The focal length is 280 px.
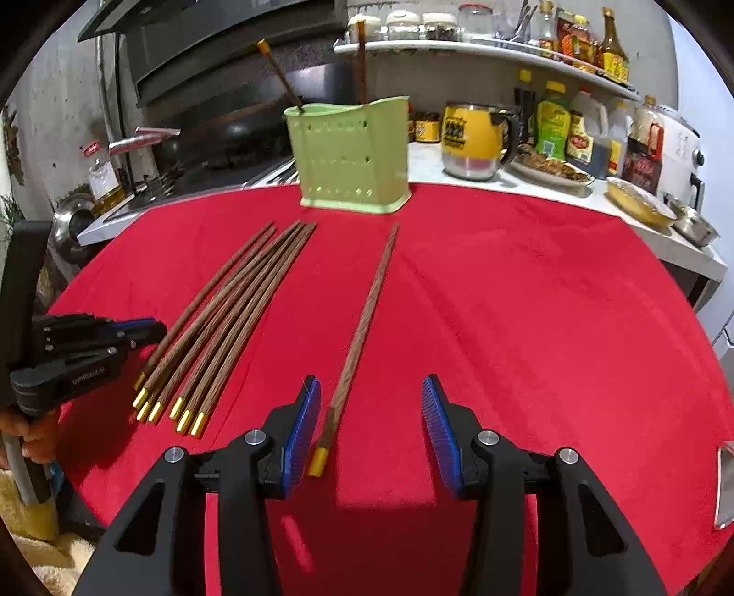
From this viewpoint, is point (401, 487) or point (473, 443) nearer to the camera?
point (473, 443)

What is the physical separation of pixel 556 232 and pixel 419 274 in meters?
0.198

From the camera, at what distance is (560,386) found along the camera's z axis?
145mm

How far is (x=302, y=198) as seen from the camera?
359 mm

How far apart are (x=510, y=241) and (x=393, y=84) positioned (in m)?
0.659

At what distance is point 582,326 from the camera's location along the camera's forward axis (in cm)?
17.6

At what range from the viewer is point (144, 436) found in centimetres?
13.4

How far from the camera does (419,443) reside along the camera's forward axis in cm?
13.4

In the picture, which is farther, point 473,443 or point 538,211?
point 538,211

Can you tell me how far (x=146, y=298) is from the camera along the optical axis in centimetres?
24.4

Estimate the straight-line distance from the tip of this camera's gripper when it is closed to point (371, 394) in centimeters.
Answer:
2.9

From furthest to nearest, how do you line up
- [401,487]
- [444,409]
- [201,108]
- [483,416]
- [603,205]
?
1. [201,108]
2. [603,205]
3. [483,416]
4. [401,487]
5. [444,409]

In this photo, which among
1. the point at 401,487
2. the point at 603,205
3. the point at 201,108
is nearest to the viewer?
the point at 401,487

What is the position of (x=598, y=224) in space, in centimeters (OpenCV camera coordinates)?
(33.1, -12.9, 29.5)

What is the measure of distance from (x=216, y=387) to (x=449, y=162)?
0.450 metres

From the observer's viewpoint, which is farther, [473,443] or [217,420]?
[217,420]

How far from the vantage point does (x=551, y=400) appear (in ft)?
0.459

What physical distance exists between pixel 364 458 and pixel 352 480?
0.54 inches

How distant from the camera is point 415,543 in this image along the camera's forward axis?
9.6 cm

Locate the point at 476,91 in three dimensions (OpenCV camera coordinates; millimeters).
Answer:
(290, -605, 552)

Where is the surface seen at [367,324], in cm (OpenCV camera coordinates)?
(-0.2, 0.8, 19.4)

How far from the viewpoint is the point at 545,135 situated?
0.538m

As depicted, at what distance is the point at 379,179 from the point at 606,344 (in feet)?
0.916

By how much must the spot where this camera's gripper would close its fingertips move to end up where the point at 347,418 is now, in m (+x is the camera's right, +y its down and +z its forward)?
(-0.013, 0.021, 0.018)

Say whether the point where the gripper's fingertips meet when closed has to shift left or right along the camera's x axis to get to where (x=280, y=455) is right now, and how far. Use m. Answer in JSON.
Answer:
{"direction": "left", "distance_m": 0.027}

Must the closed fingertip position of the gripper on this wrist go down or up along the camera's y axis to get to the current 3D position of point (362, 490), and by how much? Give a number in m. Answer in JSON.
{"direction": "down", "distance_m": 0.049}

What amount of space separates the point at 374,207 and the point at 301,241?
0.327ft
